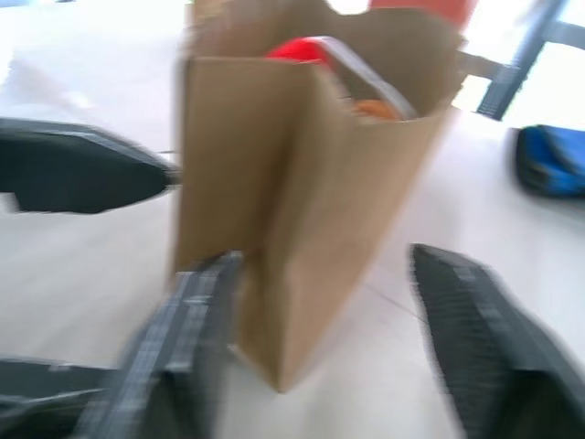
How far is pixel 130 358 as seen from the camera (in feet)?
0.198

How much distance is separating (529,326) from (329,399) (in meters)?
0.133

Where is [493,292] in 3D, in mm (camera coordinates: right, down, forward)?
(41, 15, 71)

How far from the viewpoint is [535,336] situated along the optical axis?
2.49 inches

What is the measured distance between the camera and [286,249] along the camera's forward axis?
0.126m

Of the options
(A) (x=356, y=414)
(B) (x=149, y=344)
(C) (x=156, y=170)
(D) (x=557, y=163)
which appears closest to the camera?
(B) (x=149, y=344)

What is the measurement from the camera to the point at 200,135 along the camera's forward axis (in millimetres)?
111

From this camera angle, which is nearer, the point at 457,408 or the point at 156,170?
the point at 457,408

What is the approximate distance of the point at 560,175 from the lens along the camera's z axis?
0.336 m

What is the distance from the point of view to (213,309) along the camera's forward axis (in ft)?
0.231

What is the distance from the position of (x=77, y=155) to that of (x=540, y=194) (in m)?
0.398

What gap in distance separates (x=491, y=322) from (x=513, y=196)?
1.103 ft

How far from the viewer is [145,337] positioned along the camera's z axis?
63 millimetres

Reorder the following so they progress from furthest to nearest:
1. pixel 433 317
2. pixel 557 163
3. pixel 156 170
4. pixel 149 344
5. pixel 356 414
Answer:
pixel 557 163
pixel 356 414
pixel 156 170
pixel 433 317
pixel 149 344

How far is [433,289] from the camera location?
88 mm

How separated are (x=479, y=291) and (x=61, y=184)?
12.7 centimetres

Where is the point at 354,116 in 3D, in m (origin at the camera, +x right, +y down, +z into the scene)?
(0.018, -0.028, 0.099)

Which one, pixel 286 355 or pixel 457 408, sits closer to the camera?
pixel 457 408

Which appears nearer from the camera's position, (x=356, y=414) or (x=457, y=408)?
(x=457, y=408)

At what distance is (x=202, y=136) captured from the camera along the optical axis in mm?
112

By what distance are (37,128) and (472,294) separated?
132 millimetres

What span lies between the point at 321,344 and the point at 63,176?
0.482 feet

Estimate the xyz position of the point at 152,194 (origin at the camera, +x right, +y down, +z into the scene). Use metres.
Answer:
(-0.048, -0.009, 0.128)
